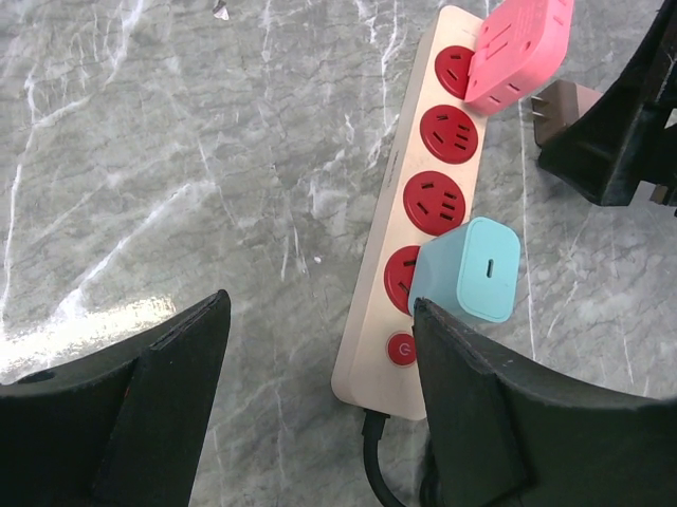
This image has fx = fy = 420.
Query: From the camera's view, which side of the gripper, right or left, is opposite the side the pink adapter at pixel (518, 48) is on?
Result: left
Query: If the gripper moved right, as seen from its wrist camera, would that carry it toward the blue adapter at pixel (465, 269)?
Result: yes
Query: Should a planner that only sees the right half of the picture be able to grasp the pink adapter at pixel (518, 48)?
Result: yes
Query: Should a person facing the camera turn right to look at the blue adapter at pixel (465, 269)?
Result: no
